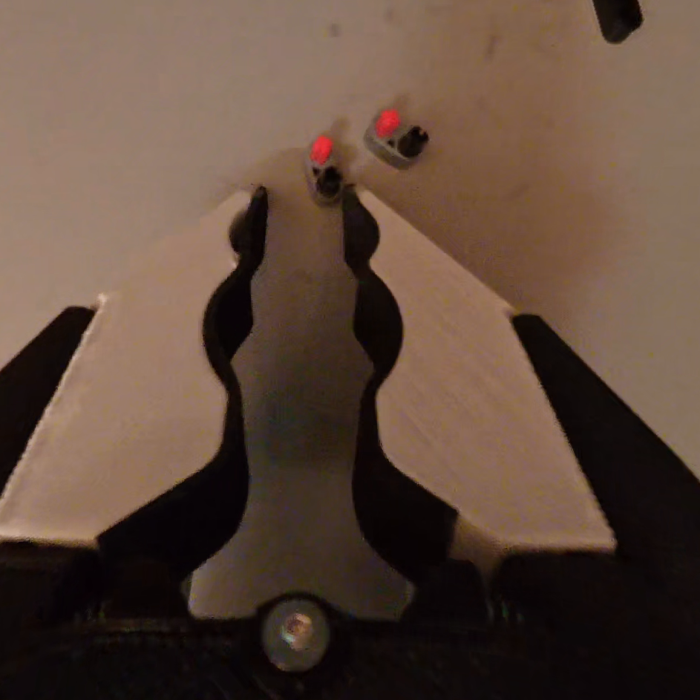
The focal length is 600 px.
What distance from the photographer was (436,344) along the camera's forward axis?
9.1cm

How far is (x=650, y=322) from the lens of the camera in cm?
16.7

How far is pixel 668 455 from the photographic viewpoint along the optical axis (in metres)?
0.08

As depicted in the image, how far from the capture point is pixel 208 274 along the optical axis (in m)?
0.10

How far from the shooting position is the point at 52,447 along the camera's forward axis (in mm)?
73

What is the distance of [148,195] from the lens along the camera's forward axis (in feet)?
0.48

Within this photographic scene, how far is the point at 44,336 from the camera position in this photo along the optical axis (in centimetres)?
8.8

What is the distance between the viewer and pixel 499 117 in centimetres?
16.1
